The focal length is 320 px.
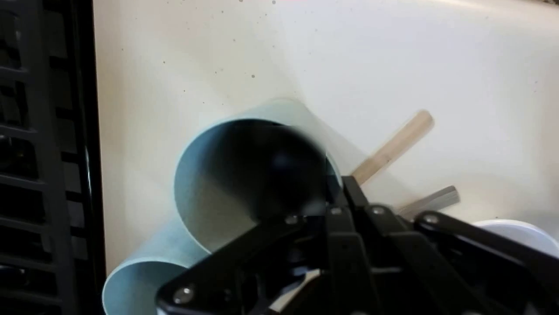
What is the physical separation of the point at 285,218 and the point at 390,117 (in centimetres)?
18.4

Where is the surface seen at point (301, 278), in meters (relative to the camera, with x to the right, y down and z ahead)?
(0.007, 0.046, 0.123)

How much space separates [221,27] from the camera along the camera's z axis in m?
0.258

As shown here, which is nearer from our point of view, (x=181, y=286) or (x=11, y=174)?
(x=181, y=286)

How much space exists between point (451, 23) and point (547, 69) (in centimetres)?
8.1

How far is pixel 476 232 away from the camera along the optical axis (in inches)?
4.42

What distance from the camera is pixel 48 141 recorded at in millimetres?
281

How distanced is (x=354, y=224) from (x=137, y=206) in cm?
28.6

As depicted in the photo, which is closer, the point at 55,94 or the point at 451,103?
the point at 451,103

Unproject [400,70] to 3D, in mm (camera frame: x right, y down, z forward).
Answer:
(94, -70, 254)

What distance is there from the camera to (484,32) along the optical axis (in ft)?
0.774

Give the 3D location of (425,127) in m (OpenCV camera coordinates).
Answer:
(0.121, -0.026, 0.270)

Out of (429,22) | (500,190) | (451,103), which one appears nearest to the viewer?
(429,22)

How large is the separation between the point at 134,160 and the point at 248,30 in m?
0.172

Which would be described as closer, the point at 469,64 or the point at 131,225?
the point at 469,64

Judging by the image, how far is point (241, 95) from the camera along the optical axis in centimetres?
27.9

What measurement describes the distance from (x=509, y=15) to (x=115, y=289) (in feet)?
1.117

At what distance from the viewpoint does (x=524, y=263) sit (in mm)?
96

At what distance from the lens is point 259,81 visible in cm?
27.2

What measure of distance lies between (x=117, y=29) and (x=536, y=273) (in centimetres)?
31.0

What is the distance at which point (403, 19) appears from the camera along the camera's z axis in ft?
0.784

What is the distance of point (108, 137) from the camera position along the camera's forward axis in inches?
12.39

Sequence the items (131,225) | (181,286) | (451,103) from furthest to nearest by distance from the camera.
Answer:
(131,225), (451,103), (181,286)
